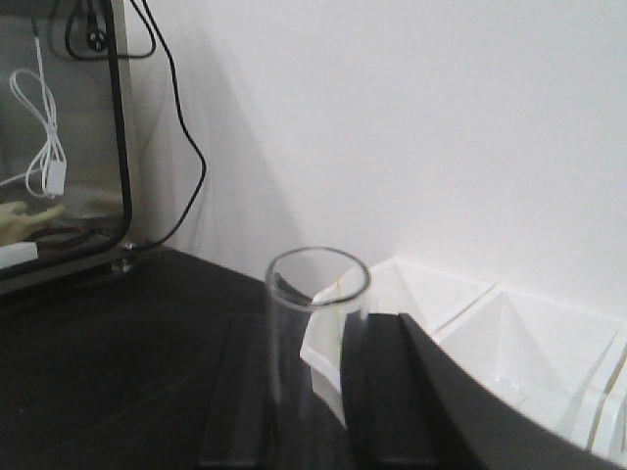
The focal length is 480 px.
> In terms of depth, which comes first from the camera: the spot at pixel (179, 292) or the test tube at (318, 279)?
The test tube at (318, 279).
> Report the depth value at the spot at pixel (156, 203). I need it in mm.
About 1109 mm.
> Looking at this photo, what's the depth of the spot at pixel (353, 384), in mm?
About 90 mm.
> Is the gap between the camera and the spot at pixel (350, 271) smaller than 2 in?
No.
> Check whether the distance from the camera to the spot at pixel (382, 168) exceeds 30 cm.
Yes.
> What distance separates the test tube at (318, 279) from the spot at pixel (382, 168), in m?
About 0.615 m.
